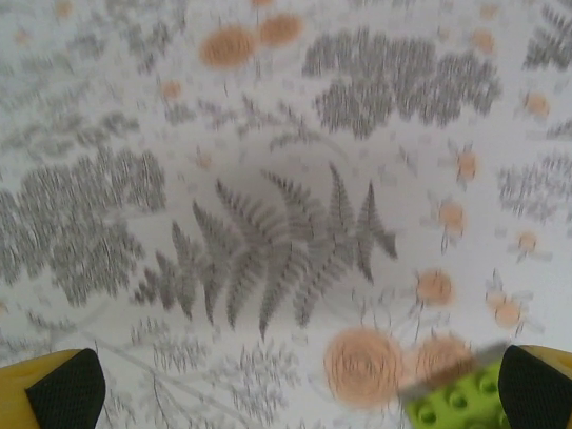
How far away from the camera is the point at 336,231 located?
9.50 inches

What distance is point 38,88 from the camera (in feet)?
1.04

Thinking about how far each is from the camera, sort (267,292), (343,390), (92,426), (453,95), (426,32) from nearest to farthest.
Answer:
(92,426) < (343,390) < (267,292) < (453,95) < (426,32)

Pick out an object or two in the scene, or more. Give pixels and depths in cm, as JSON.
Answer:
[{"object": "lime green lego", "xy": [459, 417], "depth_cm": 18.7}]

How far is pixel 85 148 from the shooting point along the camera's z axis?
289 millimetres

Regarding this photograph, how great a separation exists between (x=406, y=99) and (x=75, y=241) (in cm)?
23.3

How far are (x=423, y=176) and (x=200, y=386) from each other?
176 millimetres

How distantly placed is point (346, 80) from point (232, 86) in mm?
80

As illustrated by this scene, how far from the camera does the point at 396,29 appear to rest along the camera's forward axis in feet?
0.95

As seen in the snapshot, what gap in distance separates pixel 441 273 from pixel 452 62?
0.15 metres

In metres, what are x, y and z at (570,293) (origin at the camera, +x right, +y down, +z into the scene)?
(0.149, 0.042, 0.211)

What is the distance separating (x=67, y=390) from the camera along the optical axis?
0.08 meters

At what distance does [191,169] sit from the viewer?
0.27 m

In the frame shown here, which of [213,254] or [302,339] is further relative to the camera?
[213,254]

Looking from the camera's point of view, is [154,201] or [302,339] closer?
[302,339]

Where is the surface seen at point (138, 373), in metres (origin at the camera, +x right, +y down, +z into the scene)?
(-0.082, 0.089, 0.227)

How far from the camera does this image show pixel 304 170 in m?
0.26

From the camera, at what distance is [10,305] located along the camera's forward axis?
0.831 feet
